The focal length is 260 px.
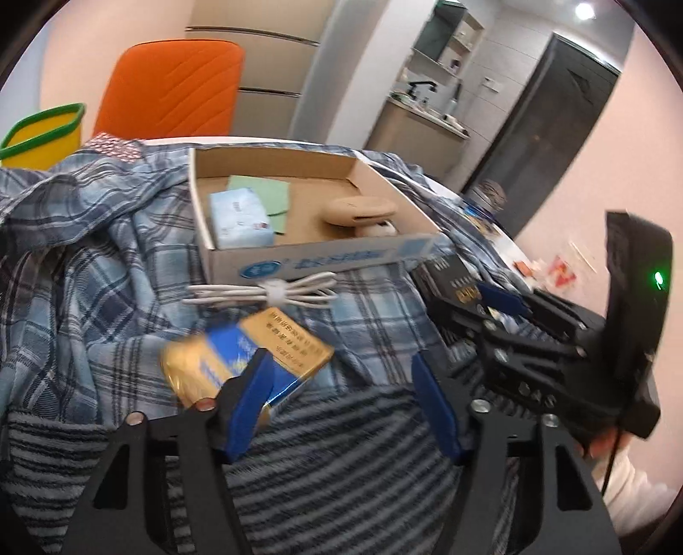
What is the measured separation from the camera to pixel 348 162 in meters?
0.360

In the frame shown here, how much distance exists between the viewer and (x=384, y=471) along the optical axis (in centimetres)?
10.0

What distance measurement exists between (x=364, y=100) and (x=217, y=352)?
1.365 m

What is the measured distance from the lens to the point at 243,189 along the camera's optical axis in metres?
0.213

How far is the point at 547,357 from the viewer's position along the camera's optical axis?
10.5cm

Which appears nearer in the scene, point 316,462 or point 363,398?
point 316,462

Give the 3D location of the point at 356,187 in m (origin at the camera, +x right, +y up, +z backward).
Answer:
(0.024, 0.147, -0.376)

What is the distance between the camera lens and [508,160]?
2.378 meters

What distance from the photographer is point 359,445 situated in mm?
106

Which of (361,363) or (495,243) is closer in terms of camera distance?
(361,363)

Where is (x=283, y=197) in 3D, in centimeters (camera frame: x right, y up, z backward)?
(-6.2, 9.7, -27.3)

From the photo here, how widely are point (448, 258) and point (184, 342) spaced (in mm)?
183

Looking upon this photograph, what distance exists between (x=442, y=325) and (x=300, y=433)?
0.366 ft

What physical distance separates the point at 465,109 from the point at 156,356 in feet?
7.767

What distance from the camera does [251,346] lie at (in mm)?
131

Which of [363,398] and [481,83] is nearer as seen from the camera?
[363,398]

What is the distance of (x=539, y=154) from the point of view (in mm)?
2061

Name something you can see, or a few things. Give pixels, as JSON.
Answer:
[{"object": "blurred gold-and-blue pack", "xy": [248, 354]}]
